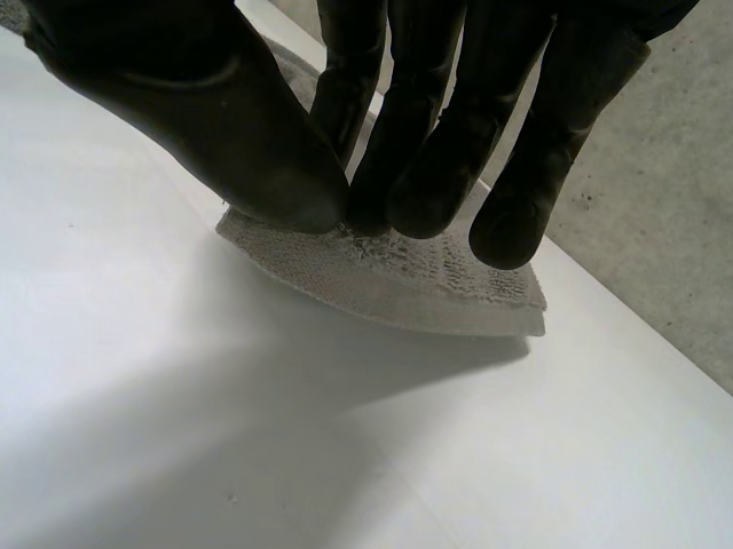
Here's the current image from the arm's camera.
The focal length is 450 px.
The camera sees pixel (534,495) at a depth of 22.1 cm.
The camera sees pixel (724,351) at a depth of 55.4 cm.
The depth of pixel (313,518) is 15.3 cm.
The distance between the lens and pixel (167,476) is 13.8 cm.
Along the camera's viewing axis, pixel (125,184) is 22.7 cm out.
